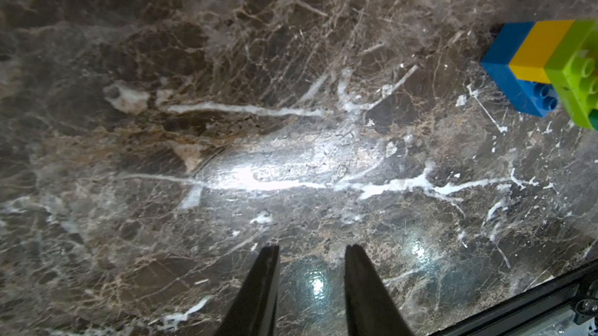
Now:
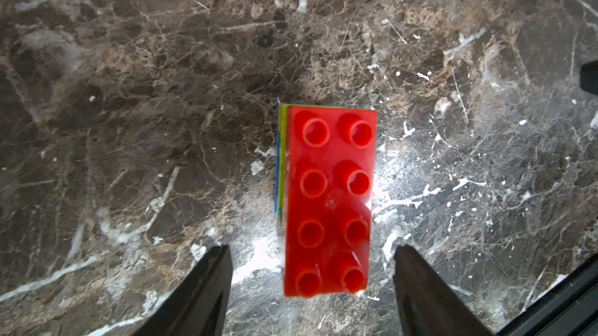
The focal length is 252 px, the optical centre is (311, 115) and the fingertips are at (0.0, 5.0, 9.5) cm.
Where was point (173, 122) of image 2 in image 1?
[434, 22]
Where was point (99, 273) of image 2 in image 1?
[315, 129]
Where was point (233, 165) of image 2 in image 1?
[449, 89]
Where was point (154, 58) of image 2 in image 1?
out of view
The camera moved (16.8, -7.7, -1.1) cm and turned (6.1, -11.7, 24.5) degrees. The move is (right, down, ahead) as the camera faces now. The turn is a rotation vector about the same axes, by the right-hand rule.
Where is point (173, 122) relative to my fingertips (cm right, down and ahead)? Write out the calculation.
Match in image 1: (434, 22)
Lens distortion: small
Without the rotation = (434, 22) rotated by (-6.1, 11.7, -24.5) degrees = (446, -13)
Parallax in x = 446 - 173 = 273 px
Pixels from centre = 446 - 311 = 135 px
Depth = (focal length * move right - pixels from centre * move ahead) / parallax = (252 * 16.8 - 135 * (-1.1)) / 273 = (4233.6 - (-148.5)) / 273 = 4382.1 / 273 = 16.1 cm
Right of the camera = (x - centre x) * depth / focal length = (173 - 311) * 16.1 / 252 = -8.8 cm
Down from the camera = (y - centre y) * depth / focal length = (122 - 115) * 16.1 / 252 = 0.4 cm
Offset = (right, down, depth) - fingertips = (-8.8, 0.4, 16.1) - (0.0, 5.0, 9.5) = (-8.8, -4.6, 6.6) cm
Is that point where the fingertips would close? no
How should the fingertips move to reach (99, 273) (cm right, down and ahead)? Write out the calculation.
Match in image 1: (315, 129)
Lens distortion: small
Without the rotation = (315, 129) rotated by (-6.1, 11.7, -24.5) degrees = (378, 142)
Parallax in x = 378 - 99 = 279 px
Pixels from centre = 378 - 311 = 67 px
Depth = (focal length * move right - pixels from centre * move ahead) / parallax = (252 * 16.8 - 67 * (-1.1)) / 279 = (4233.6 - (-73.7)) / 279 = 4307.3 / 279 = 15.4 cm
Right of the camera: about -13.0 cm
Down from the camera: about 9.1 cm
Offset = (right, down, depth) - fingertips = (-13.0, 9.1, 15.4) - (0.0, 5.0, 9.5) = (-13.0, 4.1, 5.9) cm
Is that point where the fingertips would close? no
